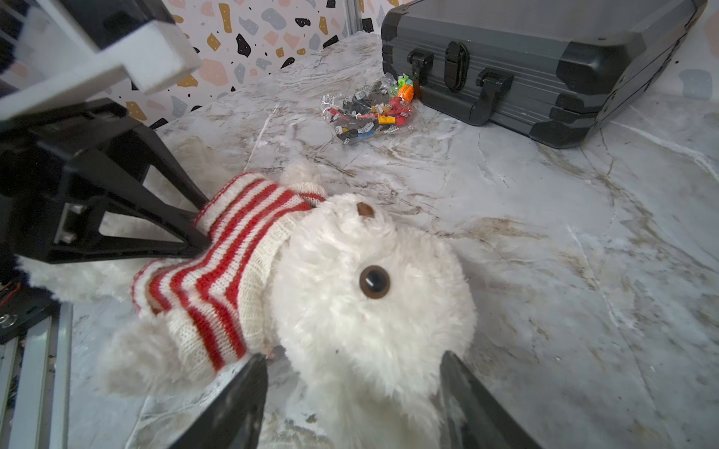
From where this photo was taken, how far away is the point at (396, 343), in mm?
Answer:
116 millimeters
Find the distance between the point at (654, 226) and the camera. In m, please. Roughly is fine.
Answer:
0.22 meters
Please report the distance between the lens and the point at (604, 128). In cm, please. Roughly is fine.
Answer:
31 centimeters
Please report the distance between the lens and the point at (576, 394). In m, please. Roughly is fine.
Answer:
0.16 meters
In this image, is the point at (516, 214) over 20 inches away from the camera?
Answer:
No
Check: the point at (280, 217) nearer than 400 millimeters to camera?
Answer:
Yes
